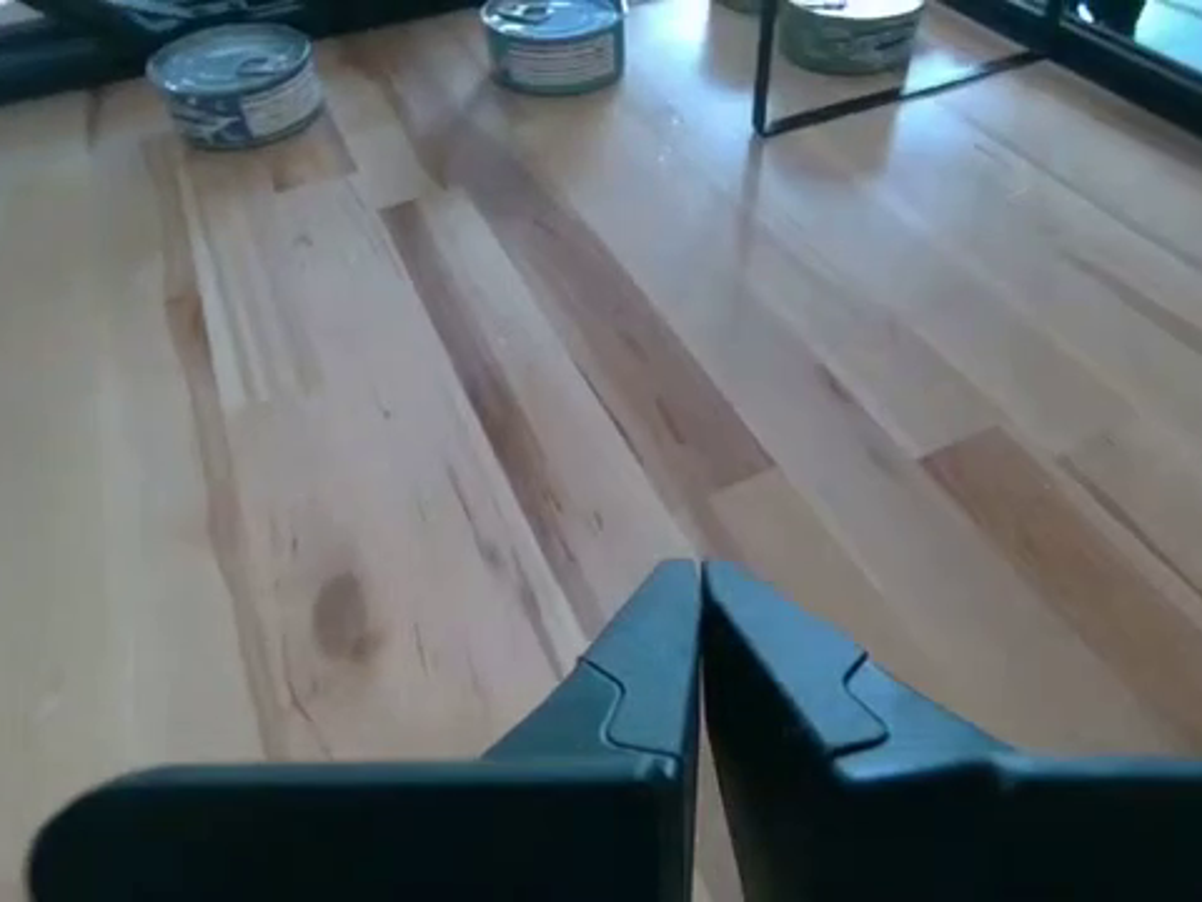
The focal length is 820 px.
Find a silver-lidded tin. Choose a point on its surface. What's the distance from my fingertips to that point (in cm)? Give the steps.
Where the fingertips would meet: at (709, 592), depth ≈ 10.9 cm
Silver-lidded tin: at (231, 73), depth ≈ 43.7 cm
Ahead = object depth - fingertip depth = 43.7 - 10.9 = 32.8 cm
Right of the fingertips ≈ -22.6 cm
Down from the fingertips ≈ -22.4 cm
Distance = √(ahead² + right² + down²) = √(32.8² + (-22.6)² + (-22.4)²) = 45.7 cm
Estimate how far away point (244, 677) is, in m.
0.239
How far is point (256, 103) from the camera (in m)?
0.432
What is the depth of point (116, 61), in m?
0.497
